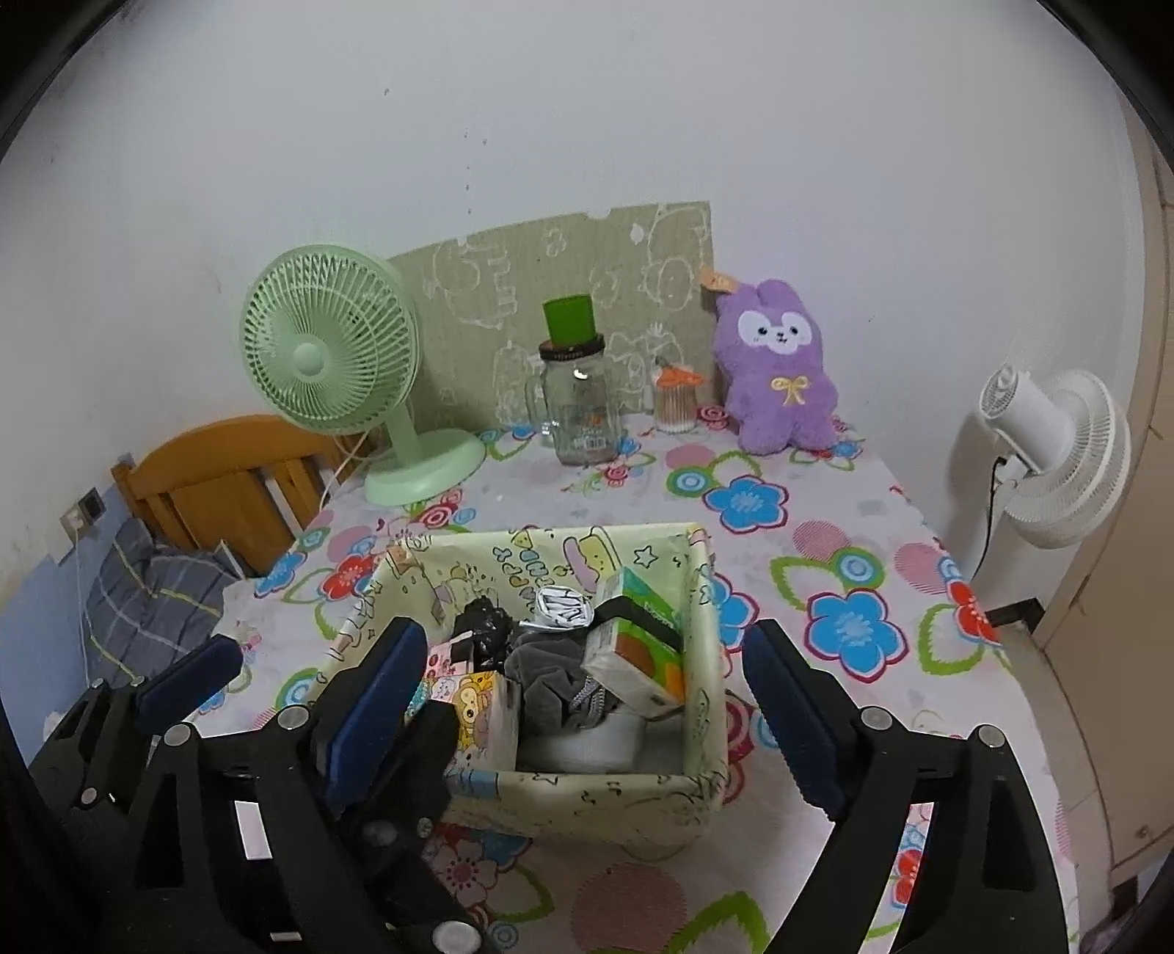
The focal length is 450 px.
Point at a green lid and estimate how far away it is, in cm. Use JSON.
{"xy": [569, 316], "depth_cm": 44.1}
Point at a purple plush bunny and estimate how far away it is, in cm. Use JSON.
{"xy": [768, 346], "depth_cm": 45.8}
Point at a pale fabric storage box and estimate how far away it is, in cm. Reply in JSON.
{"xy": [425, 581], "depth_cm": 29.3}
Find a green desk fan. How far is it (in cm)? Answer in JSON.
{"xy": [328, 319], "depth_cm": 35.7}
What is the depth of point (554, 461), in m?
0.55
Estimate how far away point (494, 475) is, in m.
0.55
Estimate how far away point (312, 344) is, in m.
0.36
